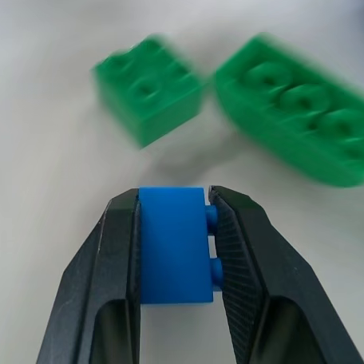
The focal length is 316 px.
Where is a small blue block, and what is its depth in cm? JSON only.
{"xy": [175, 256], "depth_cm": 8.5}
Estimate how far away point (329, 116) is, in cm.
10.4
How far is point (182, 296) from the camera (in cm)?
8.1
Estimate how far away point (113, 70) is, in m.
0.121
